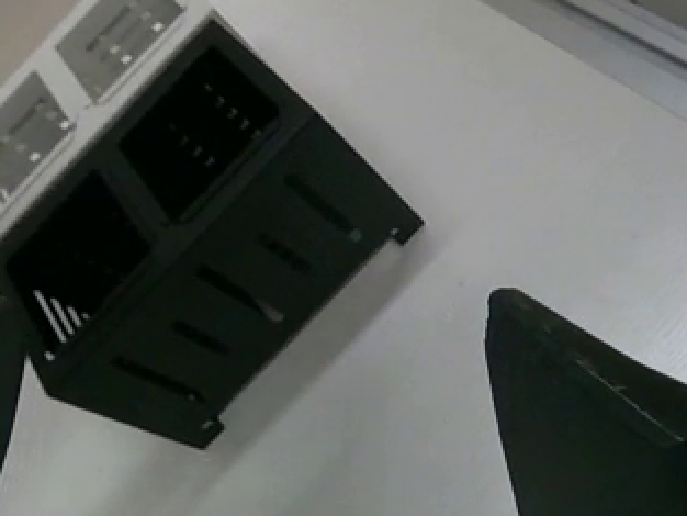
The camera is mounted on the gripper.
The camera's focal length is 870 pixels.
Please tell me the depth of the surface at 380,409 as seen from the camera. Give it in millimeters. 473mm
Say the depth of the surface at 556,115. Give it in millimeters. 490mm
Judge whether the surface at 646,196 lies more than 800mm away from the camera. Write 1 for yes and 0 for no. 0
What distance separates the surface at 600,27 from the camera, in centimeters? 52cm
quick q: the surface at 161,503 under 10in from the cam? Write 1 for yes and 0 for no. 0
